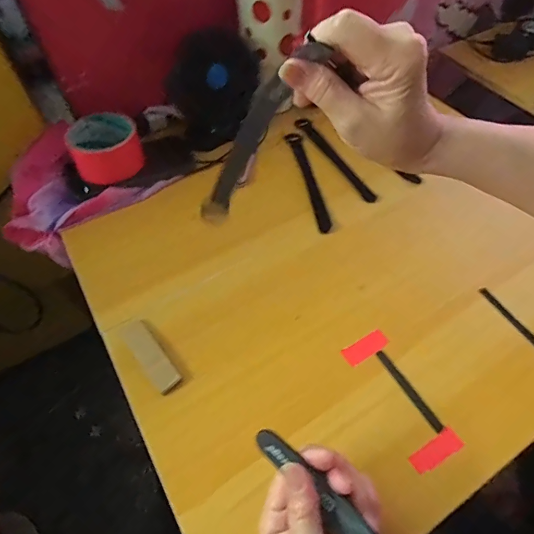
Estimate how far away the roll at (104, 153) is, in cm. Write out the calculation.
Edge pixels: (67, 148), (143, 148)
Actual span: about 9.9 cm
Apparent span = 143 - 67 = 76 px
Focal length: about 380 px
Distance from the camera = focal length * actual span / apparent span = 380 * 9.9 / 76 = 49.5 cm
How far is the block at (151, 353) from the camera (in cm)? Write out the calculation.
Edge pixels: (128, 322), (174, 389)
Actual span: about 7.9 cm
Apparent span = sqrt((174 - 128)^2 + (389 - 322)^2) = 81 px
Distance from the camera = focal length * actual span / apparent span = 380 * 7.9 / 81 = 37.1 cm
